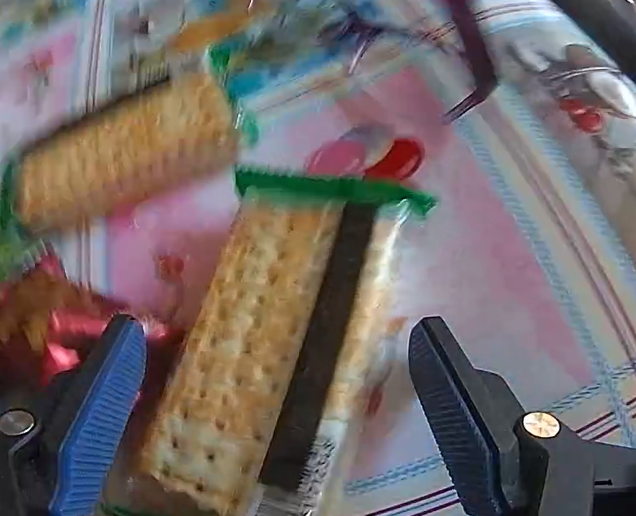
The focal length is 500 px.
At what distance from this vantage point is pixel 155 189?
172 millimetres

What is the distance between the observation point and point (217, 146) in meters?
0.17

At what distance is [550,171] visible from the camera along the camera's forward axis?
5.56 inches

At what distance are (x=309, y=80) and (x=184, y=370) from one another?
12.2 centimetres

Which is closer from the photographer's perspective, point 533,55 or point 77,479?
point 77,479

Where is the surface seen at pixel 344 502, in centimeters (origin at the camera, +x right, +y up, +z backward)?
(0.8, -6.3, -11.7)

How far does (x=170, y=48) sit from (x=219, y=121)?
9.0cm

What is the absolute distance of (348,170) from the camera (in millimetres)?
163

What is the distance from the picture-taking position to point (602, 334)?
0.12 m

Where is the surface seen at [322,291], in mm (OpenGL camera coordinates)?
(1, -8, -125)

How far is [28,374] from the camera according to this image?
123 millimetres

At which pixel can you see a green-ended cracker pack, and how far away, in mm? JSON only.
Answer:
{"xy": [235, 347], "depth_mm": 123}

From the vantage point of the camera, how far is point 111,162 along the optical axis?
6.44 inches

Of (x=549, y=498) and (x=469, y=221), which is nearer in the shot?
(x=549, y=498)

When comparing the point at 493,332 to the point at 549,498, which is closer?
the point at 549,498

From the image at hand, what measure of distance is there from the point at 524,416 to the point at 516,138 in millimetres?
98

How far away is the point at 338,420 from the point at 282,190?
0.07m

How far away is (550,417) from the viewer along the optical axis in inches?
3.16
